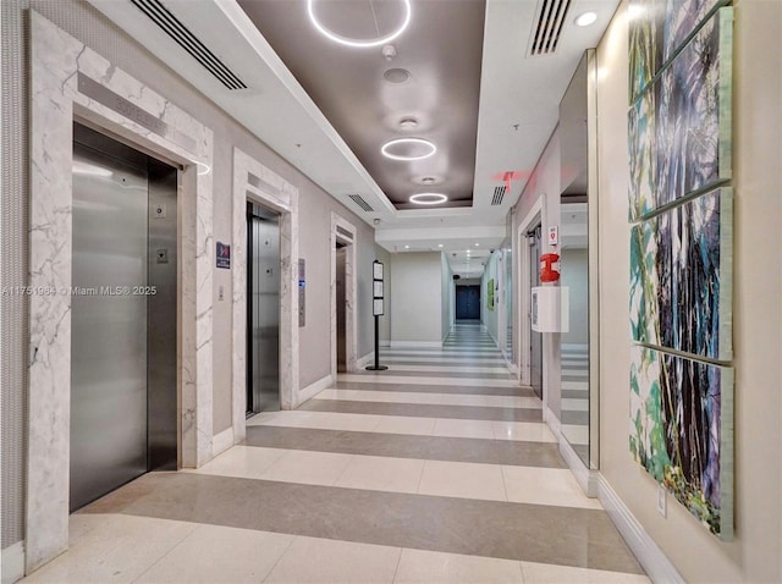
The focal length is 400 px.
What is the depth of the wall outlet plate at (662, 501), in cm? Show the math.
Endpoints: (662, 486), (662, 516)
Physical size ≈ 15.3 cm
Size in pixels = 516 - 486 = 30 px
Distance = focal length × physical size / size in pixels = 400 × 15.3 / 30 = 204.0 cm
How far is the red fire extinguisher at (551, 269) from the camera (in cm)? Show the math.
Endpoints: (549, 252), (549, 283)
Physical size ≈ 30.5 cm
Size in pixels = 283 - 252 = 31 px
Distance = focal length × physical size / size in pixels = 400 × 30.5 / 31 = 393.5 cm
